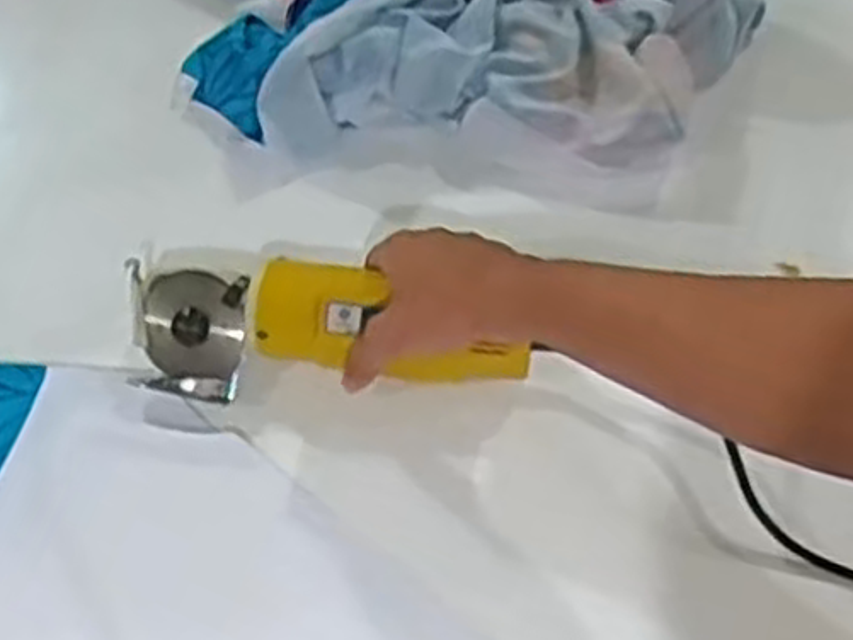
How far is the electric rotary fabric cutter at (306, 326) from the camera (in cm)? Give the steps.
Opposite edges: (146, 360), (530, 352)
Real size across the line of sight ~ 23.0 cm
Apparent size = sqrt((530 - 146)**2 + (360 - 352)**2) = 384 px
Focal length ~ 1190 px
Depth = focal length * real size / apparent size = 1190 * 23.0 / 384 = 71.3 cm
